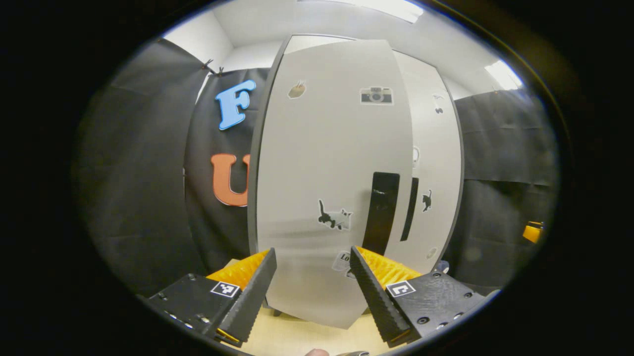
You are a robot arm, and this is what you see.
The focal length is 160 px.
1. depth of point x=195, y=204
66.0 centimetres
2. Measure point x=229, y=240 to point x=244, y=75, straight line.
108.5 centimetres
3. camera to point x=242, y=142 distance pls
70.3 centimetres
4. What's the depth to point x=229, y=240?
72.2 centimetres
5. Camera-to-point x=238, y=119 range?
68.6 centimetres
